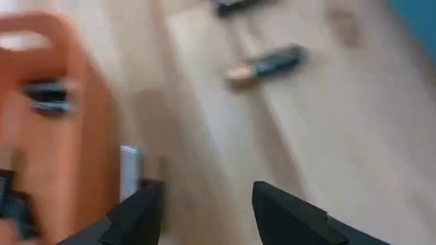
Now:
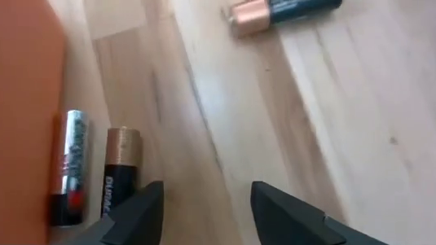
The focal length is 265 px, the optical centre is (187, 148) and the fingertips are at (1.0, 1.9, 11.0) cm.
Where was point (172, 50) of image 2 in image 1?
[188, 101]
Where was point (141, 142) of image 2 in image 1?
[166, 164]
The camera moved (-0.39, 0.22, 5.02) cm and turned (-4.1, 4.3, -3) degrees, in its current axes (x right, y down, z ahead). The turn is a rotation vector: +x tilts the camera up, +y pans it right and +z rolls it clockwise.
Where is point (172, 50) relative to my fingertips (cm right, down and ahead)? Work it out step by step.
Same point in image 1: (188, 101)
Lens distortion: small
Corrected for the turn = (188, 101) rotated by (4.1, -4.3, 3) degrees = (171, 81)
Shift in y = 81 - 50 = 31 px
Pixels from centre = 81 - 148 = -67 px
Depth = (focal length · move down - pixels from centre · move ahead) / shift = (265 · 0.22 - (-67) · 5.02) / 31 = (58.3 - (-336.34)) / 31 = 394.64 / 31 = 12.7 cm
Right of the camera = (x - centre x) · depth / focal length = (172 - 187) · 12.7 / 265 = -0.7 cm
Down from the camera = (y - centre y) · depth / focal length = (50 - 148) · 12.7 / 265 = -4.7 cm
Offset = (right, down, depth) - fingertips = (-0.7, -4.7, 12.7) - (1.0, 1.9, 11.0) = (-1.7, -6.6, 1.7) cm
Between the fingers? no
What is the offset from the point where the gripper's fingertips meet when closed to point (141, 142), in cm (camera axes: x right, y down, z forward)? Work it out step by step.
Same point in image 1: (166, 164)
Lens distortion: small
Corrected for the turn = (166, 164) rotated by (4.1, -4.3, 3) degrees = (146, 143)
Shift in x = 146 - 141 = 5 px, too small to triangulate
Estimated depth ≈ 12.2 cm
Right of the camera = (x - centre x) · depth / focal length = (141 - 187) · 12.2 / 265 = -2.1 cm
Down from the camera = (y - centre y) · depth / focal length = (142 - 148) · 12.2 / 265 = -0.3 cm
Offset = (right, down, depth) - fingertips = (-2.1, -0.3, 12.2) - (1.0, 1.9, 11.0) = (-3.1, -2.2, 1.2) cm
Between the fingers? no
